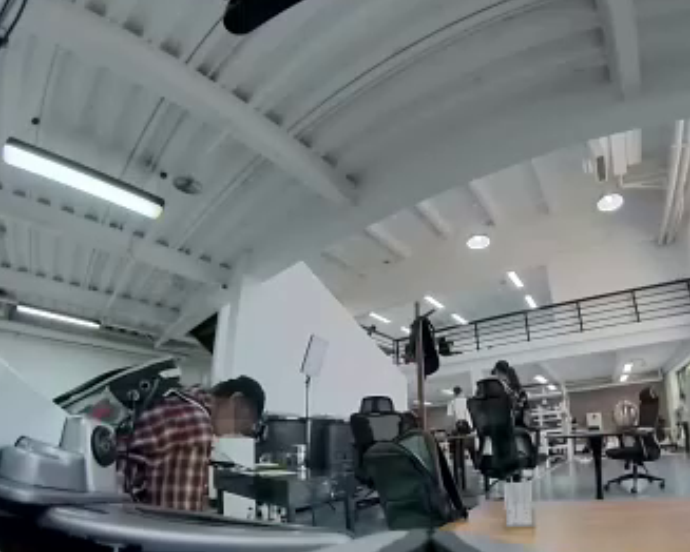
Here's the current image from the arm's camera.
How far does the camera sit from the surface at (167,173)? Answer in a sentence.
The picture puts the surface at (167,173) at a depth of 2.53 meters.
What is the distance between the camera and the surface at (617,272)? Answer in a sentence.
The distance between the camera and the surface at (617,272) comes out to 4.74 meters.
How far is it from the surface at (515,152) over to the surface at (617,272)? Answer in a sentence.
Taking depth into account, the surface at (515,152) and the surface at (617,272) are 5.04 meters apart.
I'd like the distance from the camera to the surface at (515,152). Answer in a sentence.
In camera coordinates, the surface at (515,152) has a depth of 1.75 meters.
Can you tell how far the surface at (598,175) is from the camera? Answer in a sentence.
Measured from the camera, the surface at (598,175) is 4.17 meters away.
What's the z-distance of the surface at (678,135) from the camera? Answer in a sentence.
The surface at (678,135) is at a depth of 2.90 meters.
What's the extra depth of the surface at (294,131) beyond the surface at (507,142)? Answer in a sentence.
How much farther the surface at (294,131) is than the surface at (507,142) from the camera: 0.40 meters.
